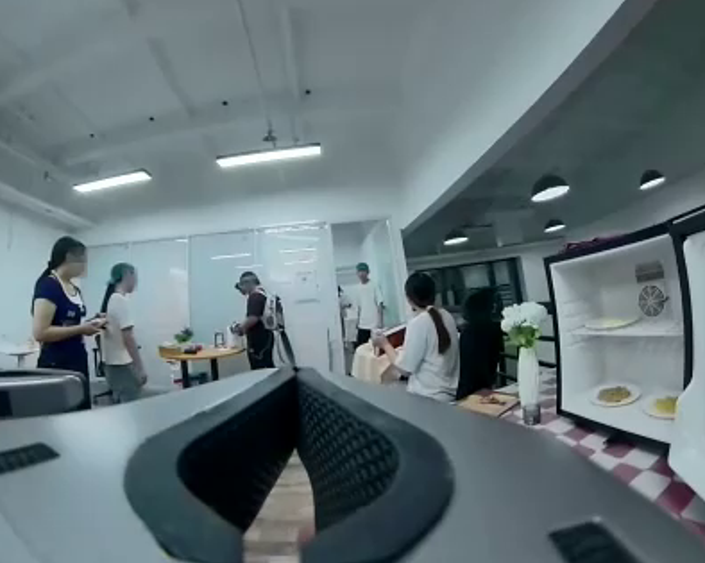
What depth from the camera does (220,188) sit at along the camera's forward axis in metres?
3.73

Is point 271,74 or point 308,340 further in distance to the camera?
point 308,340

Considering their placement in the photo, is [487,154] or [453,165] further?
[453,165]

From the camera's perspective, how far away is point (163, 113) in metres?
2.56

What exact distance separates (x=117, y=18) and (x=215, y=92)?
1404mm

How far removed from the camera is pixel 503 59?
141.5 cm

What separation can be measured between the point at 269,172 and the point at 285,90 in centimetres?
136.0

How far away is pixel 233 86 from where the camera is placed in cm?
248.8

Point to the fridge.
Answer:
(584, 329)

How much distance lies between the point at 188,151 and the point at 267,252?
203.2cm

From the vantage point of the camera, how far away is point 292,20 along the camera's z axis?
72.71 inches

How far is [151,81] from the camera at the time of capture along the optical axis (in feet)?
6.68

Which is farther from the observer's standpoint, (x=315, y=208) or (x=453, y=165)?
(x=315, y=208)

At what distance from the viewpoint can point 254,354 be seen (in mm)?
2982

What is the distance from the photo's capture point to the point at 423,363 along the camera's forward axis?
1658 millimetres

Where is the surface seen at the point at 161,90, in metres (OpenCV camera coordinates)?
(-2.197, -2.250, 2.203)

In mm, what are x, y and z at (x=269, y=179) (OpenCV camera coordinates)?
(-1255, -1566, 3820)

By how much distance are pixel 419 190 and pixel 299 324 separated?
2.42 metres
